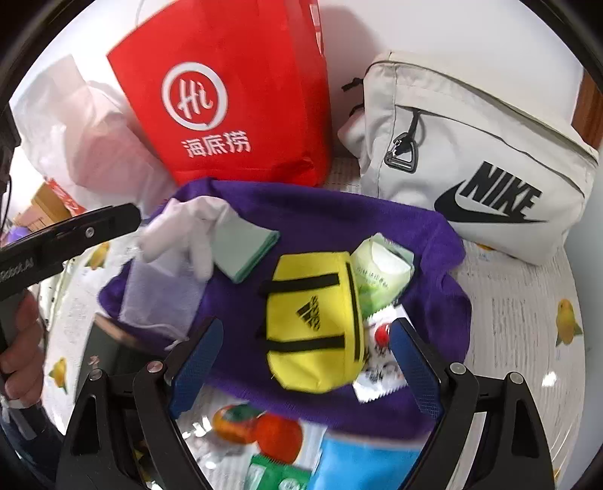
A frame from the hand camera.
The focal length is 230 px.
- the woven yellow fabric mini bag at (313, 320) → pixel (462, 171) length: 19 cm
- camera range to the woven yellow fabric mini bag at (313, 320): 17 cm
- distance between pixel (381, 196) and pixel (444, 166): 8 cm
